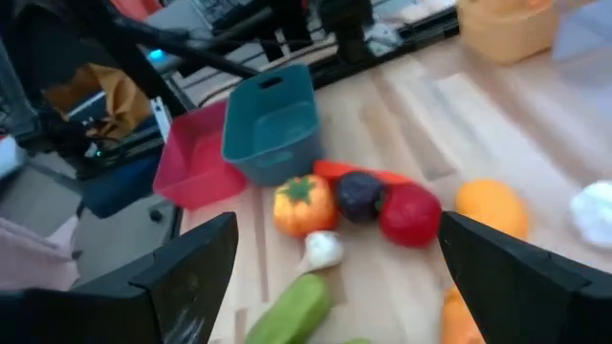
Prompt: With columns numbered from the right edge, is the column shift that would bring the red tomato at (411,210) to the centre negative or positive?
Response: positive

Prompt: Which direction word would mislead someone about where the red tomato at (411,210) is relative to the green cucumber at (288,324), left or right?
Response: left

